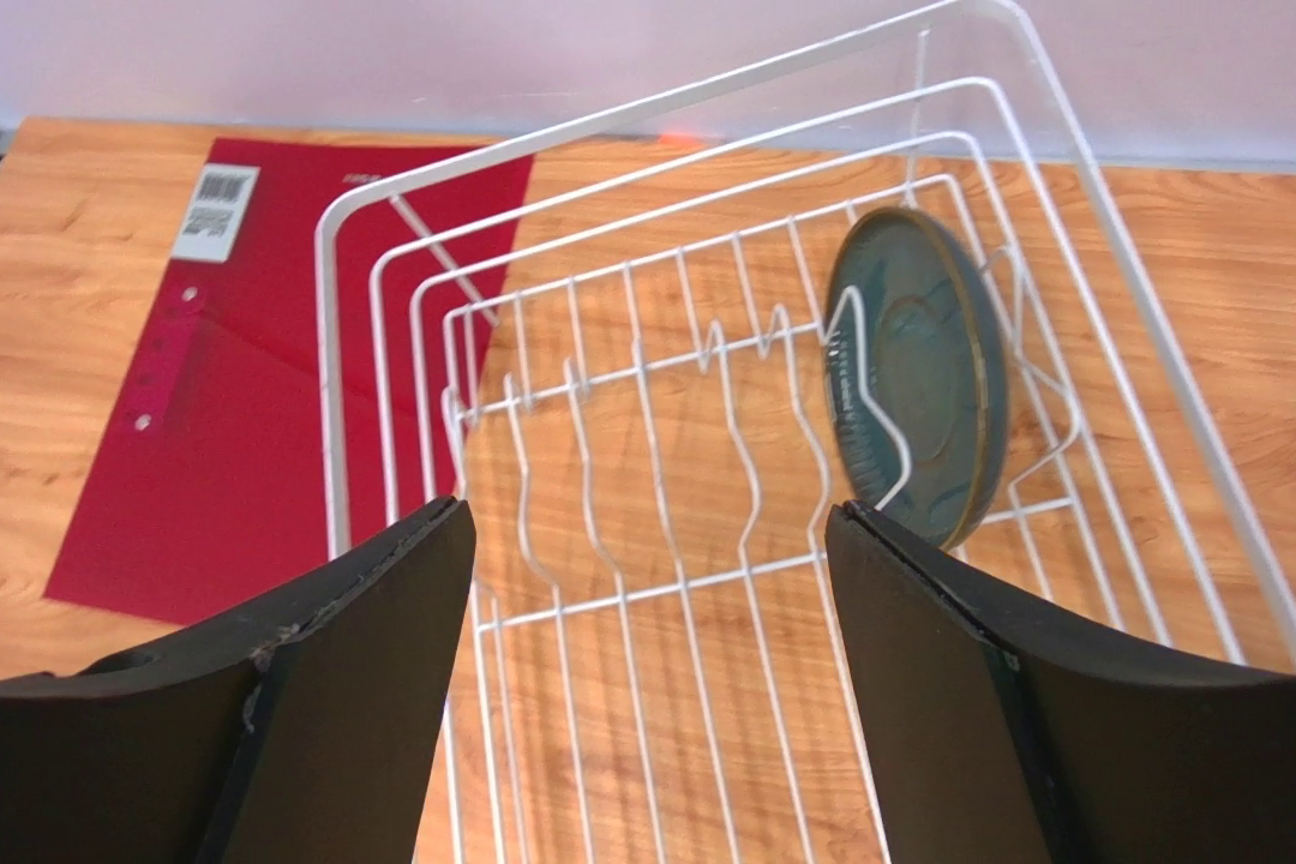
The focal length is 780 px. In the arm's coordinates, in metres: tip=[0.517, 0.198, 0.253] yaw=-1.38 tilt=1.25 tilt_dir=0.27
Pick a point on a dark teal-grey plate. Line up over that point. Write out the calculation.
Dark teal-grey plate: at (936, 376)
Where the gripper would land: (755, 636)
Gap right in the picture ≈ 0.079 m
Gap up in the picture ≈ 0.080 m
Picture right, in the arm's axes = (cos(yaw), sin(yaw)) = (cos(-1.38), sin(-1.38)) = (0.190, -0.982)
Picture up, in the arm's axes = (-sin(yaw), cos(yaw)) = (0.982, 0.190)
Move = gap right × picture right + gap up × picture up = 0.079 × (0.190, -0.982) + 0.080 × (0.982, 0.190) = (0.094, -0.062) m
Target = tip + move = (0.517, 0.198) + (0.094, -0.062) = (0.611, 0.136) m
Length of the move = √(0.094² + (-0.062)²) = 0.113 m
Already lined up (within 0.02 m)? 0.113 ≥ 0.02, so no
